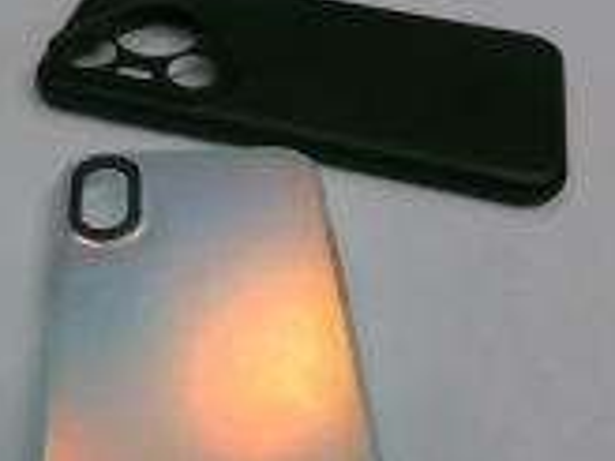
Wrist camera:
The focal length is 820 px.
* **camera-to-spot at pixel (279, 28) distance:** 11.0 in
* **more remote of the black phone case at (320, 73) and the spot at pixel (519, 20):** The spot at pixel (519, 20)
* **the iridescent phone case at (215, 425) camera range:** 7.0 in
* **camera distance difference the spot at pixel (526, 237) vs the spot at pixel (286, 301):** 1.6 in
* **depth of the spot at pixel (286, 54):** 10.7 in
* **the spot at pixel (9, 354) depth from viewpoint:** 7.6 in
